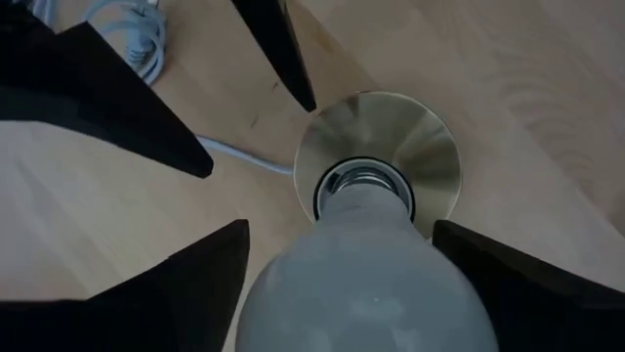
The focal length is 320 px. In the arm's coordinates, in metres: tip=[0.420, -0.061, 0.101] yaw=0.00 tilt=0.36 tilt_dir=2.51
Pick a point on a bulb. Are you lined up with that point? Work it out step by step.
Bulb: pixel (363, 292)
Where the gripper would land: (344, 234)
Error right in the image ≈ 0.015 m
Error up in the image ≈ 0.005 m, after correcting for the viewing angle (in raw pixels, the point is below the landing spot)
Image right, in the arm's axes = (cos(yaw), sin(yaw)) = (cos(0.00), sin(0.00)) = (1.000, 0.000)
Image up, in the arm's axes = (-sin(yaw), cos(yaw)) = (0.000, 1.000)
Move = error right · image right + error up · image up = 0.015 · (1.000, 0.000) + 0.005 · (0.000, 1.000) = (0.015, 0.005) m
Goal = tip + move = (0.420, -0.061) + (0.015, 0.005) = (0.435, -0.056) m
Distance to move = √(0.015² + 0.005²) = 0.016 m
Lined up (within 0.02 m)? 0.016 < 0.02, so yes
